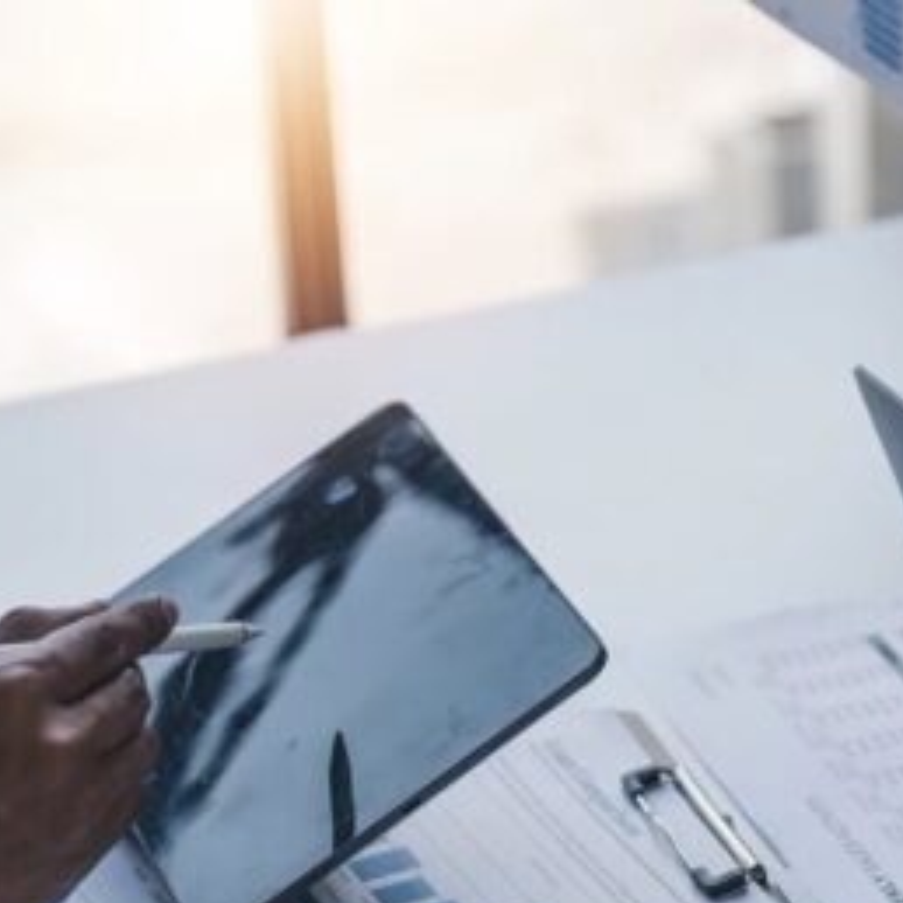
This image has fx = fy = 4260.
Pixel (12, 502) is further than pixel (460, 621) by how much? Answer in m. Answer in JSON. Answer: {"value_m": 0.35}
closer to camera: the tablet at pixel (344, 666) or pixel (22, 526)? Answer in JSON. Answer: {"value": "tablet at pixel (344, 666)"}
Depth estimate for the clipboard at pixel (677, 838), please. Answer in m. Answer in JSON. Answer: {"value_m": 1.51}
